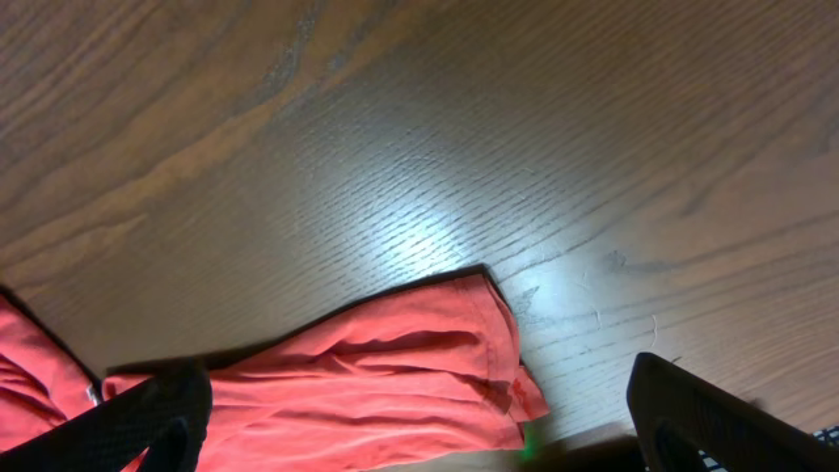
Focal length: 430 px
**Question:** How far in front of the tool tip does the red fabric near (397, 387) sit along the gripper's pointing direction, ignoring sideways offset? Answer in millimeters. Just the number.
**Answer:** 178

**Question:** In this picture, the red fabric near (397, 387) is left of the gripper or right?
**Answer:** left

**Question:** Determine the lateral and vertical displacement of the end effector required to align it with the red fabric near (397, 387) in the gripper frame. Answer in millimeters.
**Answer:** left: 15, down: 173

